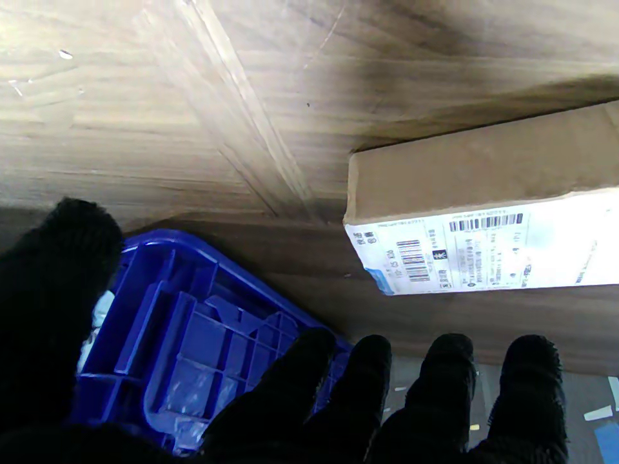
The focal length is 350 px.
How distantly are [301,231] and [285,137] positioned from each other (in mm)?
84

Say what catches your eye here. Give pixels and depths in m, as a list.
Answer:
- cardboard box (517,206): 0.132 m

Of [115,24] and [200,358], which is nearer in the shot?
[115,24]

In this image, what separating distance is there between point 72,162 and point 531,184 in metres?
0.247

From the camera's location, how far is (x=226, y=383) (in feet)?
0.792

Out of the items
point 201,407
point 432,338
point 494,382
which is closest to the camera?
point 201,407

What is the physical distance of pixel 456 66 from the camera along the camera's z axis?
136 millimetres

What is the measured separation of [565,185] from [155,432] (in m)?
0.234

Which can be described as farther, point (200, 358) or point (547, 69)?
point (200, 358)

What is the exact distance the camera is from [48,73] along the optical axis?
17.0 centimetres

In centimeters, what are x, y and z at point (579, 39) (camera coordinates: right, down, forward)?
(9.7, -6.9, 12.0)

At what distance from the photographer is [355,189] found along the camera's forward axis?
0.166m

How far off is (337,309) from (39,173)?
0.864ft

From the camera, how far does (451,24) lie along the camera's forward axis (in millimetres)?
124

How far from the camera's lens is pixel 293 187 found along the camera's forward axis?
0.212m

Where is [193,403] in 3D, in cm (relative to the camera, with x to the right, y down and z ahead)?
(-7.0, 10.5, 21.8)

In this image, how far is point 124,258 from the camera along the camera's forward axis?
0.263 meters

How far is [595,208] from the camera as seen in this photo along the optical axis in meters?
0.127
